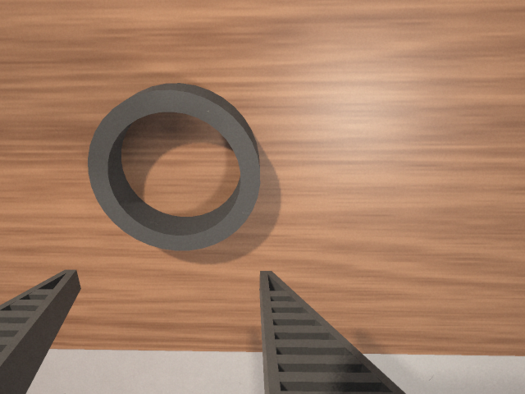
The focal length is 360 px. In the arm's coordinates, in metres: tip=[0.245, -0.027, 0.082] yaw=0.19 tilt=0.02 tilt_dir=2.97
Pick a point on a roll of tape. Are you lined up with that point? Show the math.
Roll of tape: pixel (143, 214)
Going straight down, the gripper lands at: (204, 167)
Error right in the image ≈ -0.038 m
Error up in the image ≈ -0.027 m
Image right, in the arm's axes = (cos(yaw), sin(yaw)) = (cos(0.19), sin(0.19)) = (0.982, 0.189)
Image up, in the arm's axes = (-sin(yaw), cos(yaw)) = (-0.189, 0.982)
Move = error right * image right + error up * image up = -0.038 * (0.982, 0.189) + (-0.027) * (-0.189, 0.982) = (-0.032, -0.034) m
New position = tip + move = (0.245, -0.027) + (-0.032, -0.034) = (0.213, -0.061) m
Length of the move = sqrt((-0.032)^2 + (-0.034)^2) = 0.047 m
Lined up (within 0.02 m)? 0.047 >= 0.02, so no
